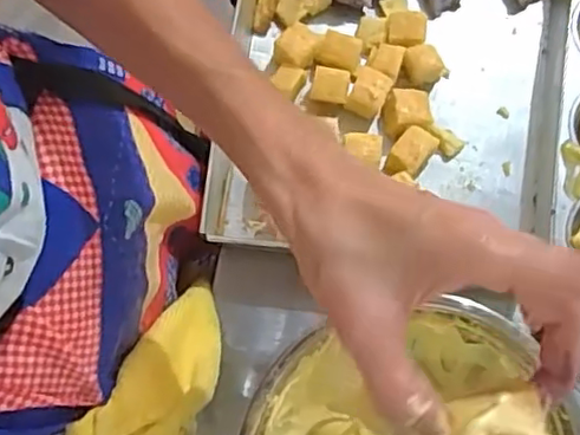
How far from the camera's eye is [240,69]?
0.283 metres

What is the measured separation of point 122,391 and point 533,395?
23.8 cm

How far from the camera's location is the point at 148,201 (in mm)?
411

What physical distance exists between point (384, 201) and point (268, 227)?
0.263 m

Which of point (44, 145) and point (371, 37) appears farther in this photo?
point (371, 37)

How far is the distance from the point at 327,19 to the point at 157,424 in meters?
0.324

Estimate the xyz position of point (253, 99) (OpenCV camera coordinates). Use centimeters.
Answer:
(-1.4, -4.6, 27.8)

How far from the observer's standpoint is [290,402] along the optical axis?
1.439 ft

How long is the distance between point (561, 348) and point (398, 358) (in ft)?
0.203

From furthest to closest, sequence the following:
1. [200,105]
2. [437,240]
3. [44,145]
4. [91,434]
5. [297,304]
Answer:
[297,304] → [91,434] → [44,145] → [200,105] → [437,240]

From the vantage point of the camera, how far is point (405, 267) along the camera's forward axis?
0.801 ft

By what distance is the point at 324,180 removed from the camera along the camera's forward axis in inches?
10.32

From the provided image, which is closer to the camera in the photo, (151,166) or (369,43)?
(151,166)

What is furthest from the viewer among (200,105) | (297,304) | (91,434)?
(297,304)

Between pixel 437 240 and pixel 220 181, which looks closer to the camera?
pixel 437 240

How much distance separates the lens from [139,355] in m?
0.423

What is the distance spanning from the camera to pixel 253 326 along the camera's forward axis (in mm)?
506

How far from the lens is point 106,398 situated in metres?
0.390

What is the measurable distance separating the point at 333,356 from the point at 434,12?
28.3 cm

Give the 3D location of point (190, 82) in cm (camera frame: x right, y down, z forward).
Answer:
(-3.9, -5.4, 28.9)

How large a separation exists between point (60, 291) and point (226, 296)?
0.177 meters

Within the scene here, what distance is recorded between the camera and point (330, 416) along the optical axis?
0.459 metres

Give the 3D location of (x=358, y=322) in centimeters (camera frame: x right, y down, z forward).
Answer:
(2.5, 3.7, 24.7)
